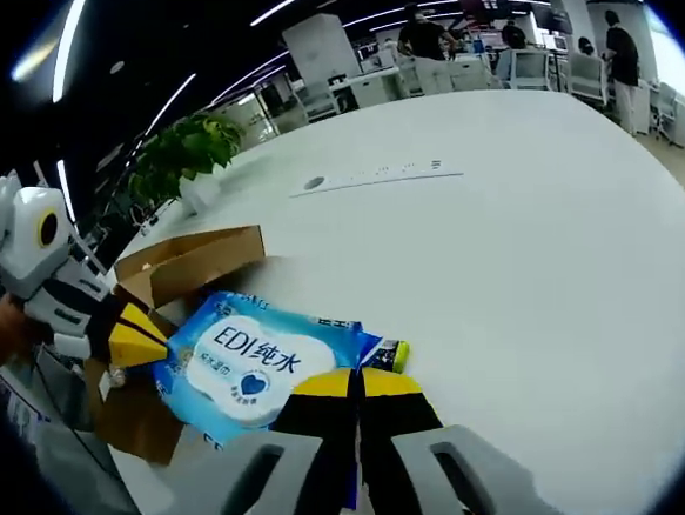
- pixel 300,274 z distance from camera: 0.26 meters
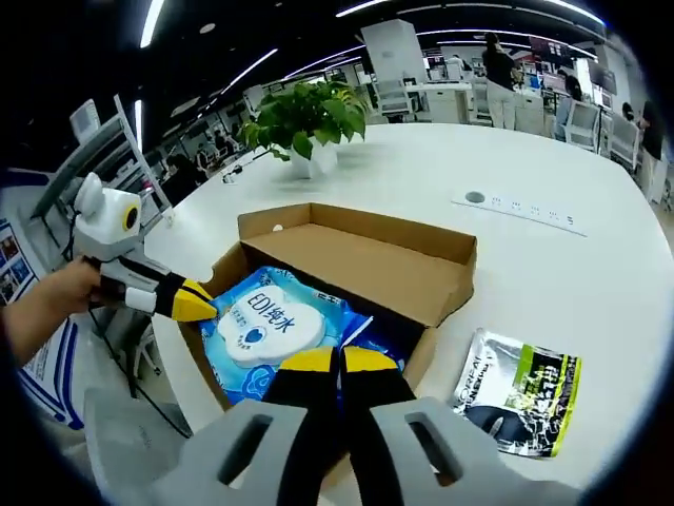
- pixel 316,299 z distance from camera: 0.17 meters
